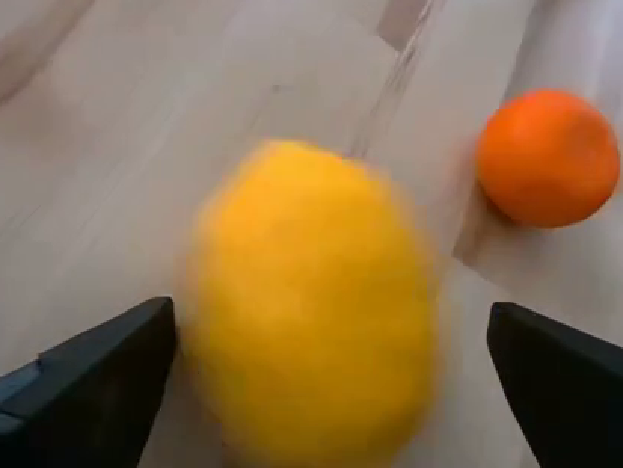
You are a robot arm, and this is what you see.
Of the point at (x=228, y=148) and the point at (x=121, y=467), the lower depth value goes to the point at (x=121, y=467).
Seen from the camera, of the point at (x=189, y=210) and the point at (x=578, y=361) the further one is the point at (x=189, y=210).
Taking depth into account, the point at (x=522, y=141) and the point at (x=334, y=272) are 9 cm apart.
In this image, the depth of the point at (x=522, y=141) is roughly 14 cm.
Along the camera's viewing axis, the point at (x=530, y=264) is 16 cm out.
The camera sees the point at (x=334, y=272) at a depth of 8 cm.
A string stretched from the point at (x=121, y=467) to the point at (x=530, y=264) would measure 14 cm.
